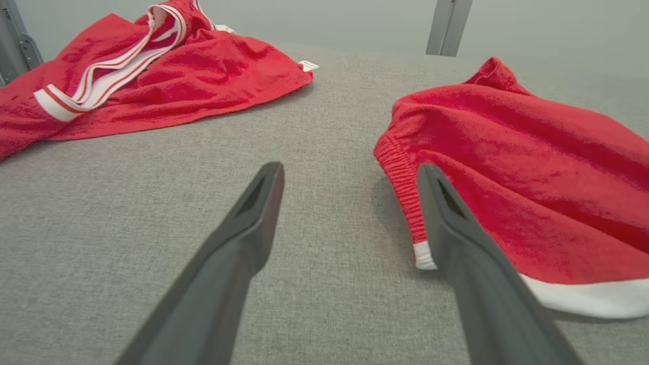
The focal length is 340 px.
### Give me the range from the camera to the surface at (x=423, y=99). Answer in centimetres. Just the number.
21.7

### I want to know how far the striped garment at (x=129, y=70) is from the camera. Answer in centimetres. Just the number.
32.9

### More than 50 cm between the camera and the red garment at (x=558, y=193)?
No

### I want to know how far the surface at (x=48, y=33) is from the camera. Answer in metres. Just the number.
0.796

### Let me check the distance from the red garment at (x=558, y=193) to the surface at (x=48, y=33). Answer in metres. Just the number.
1.087

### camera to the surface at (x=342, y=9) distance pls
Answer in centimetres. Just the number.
70.9

